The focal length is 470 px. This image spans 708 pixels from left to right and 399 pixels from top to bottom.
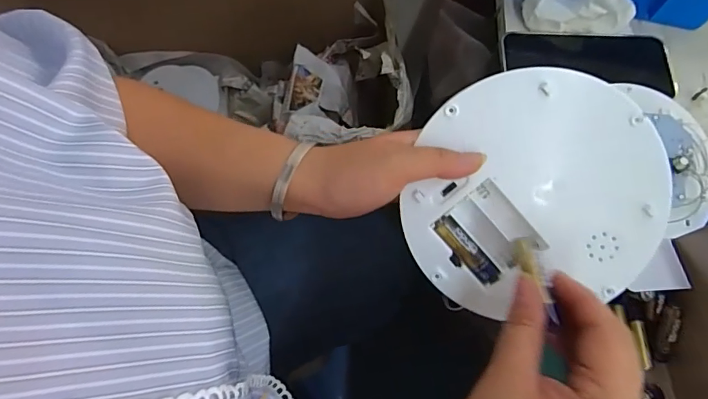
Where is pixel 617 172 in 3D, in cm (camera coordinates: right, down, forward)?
(15.1, -1.5, 26.6)

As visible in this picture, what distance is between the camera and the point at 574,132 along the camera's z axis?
26.4 centimetres

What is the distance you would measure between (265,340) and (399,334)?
72.5cm

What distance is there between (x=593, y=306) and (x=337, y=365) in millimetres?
914

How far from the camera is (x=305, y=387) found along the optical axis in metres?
0.888

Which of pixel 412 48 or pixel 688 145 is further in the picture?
pixel 412 48

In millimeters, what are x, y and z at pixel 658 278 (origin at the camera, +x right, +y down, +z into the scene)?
(213, 55, 327)

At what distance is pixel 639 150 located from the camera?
0.857 feet

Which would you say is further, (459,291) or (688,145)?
(688,145)

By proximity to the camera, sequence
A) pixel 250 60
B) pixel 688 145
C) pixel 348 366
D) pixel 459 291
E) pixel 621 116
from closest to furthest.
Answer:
pixel 621 116 < pixel 459 291 < pixel 688 145 < pixel 250 60 < pixel 348 366

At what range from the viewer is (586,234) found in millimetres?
277

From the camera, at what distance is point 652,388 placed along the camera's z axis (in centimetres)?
34.6

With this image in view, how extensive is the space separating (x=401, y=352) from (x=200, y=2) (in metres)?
0.811

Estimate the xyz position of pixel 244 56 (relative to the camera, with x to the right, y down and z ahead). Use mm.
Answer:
(-216, -282, 929)

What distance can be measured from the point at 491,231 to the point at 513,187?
34mm

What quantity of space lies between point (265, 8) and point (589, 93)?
0.673m

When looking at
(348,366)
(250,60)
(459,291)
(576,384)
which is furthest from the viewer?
(348,366)

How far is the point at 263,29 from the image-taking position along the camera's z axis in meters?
0.853

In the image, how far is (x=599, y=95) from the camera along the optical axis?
258 millimetres

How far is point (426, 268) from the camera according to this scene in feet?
0.967

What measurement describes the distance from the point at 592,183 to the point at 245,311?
0.277 meters

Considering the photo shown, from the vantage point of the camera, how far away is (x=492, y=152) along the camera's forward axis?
275 millimetres

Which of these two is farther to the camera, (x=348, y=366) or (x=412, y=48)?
(x=348, y=366)
